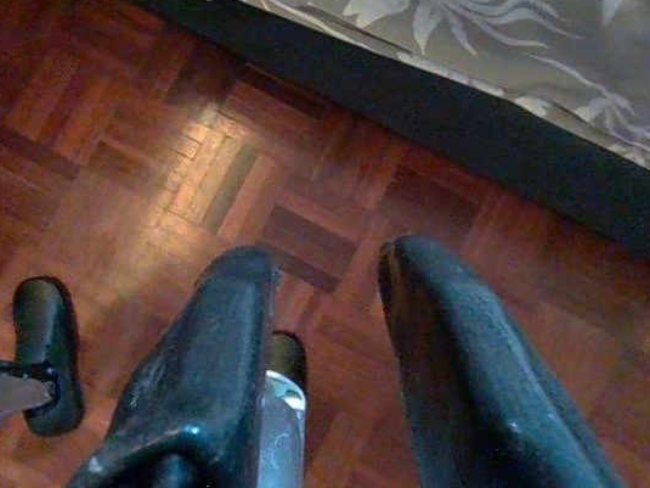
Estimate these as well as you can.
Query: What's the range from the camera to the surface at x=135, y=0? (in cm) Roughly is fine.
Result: 63 cm
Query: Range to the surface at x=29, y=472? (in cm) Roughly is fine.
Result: 63 cm
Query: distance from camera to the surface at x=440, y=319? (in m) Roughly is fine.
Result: 0.07 m
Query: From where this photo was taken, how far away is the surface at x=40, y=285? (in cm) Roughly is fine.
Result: 62 cm
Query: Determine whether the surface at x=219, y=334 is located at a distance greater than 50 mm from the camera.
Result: yes
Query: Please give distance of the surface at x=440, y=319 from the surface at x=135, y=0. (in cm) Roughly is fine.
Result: 71 cm
